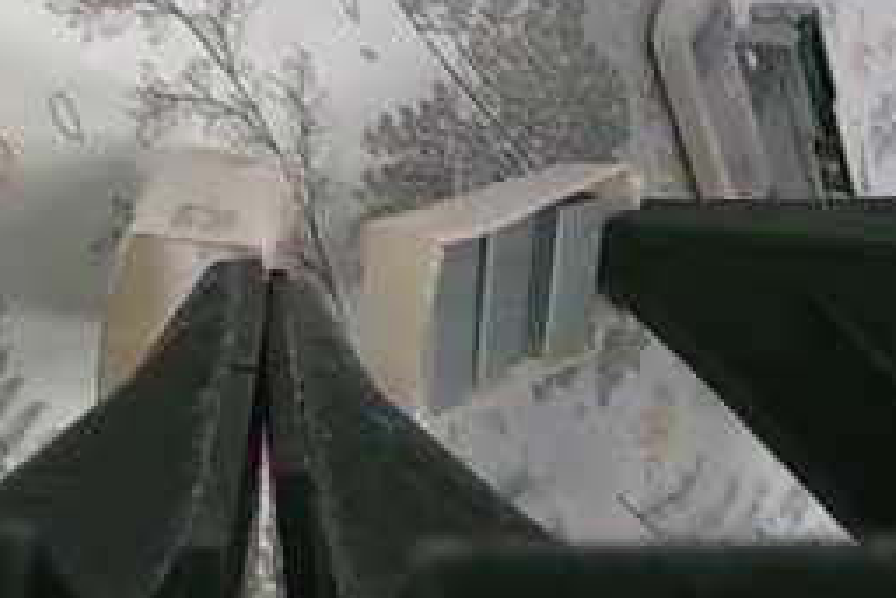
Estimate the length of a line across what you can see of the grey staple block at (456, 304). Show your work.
True size ≈ 2.6 cm
Endpoints: (448, 408), (461, 244)
Apparent size = √((461 − 448)² + (408 − 244)²) = 165 px
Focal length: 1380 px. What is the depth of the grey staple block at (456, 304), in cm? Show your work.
Depth = focal length × true size ÷ apparent size = 1380 × 2.6 ÷ 165 = 21.7 cm
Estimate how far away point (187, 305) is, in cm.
12.8
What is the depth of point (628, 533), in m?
0.327
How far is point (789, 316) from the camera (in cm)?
23.0
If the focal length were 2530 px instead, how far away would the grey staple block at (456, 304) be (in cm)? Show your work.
Depth = focal length × true size ÷ apparent size = 2530 × 2.6 ÷ 165 = 39.9 cm
